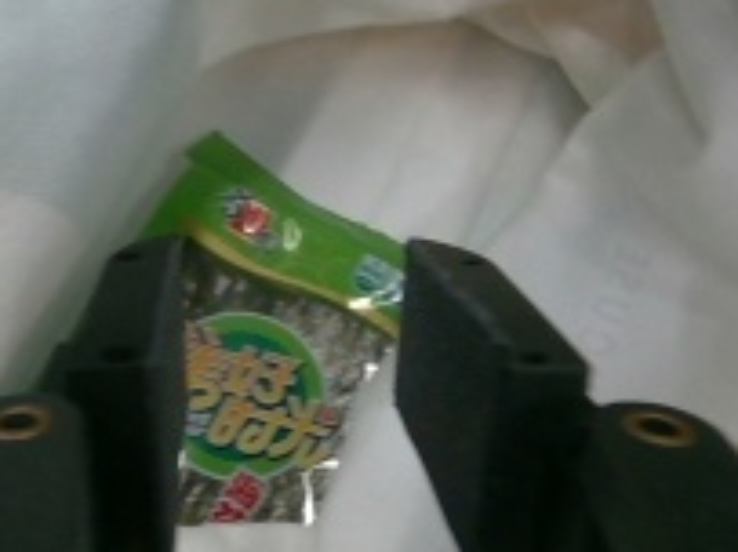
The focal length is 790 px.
(1) is the spot at pixel <307, 499> further away than 100 mm from cam
(Y/N)
Solution: Y
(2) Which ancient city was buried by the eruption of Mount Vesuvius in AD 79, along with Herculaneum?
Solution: Pompeii
(3) From where this photo was taken, how far away is the spot at pixel <38, 150> in mm? Digits only.
Solution: 175
(4) Estimate depth: the packet at <281, 245>. (Unit: mm) Digits only.
Solution: 245
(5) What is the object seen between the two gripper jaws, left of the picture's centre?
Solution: A snack packet
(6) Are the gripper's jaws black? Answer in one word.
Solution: Yes
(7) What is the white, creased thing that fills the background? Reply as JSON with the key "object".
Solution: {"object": "white fabric or sheet-like material"}
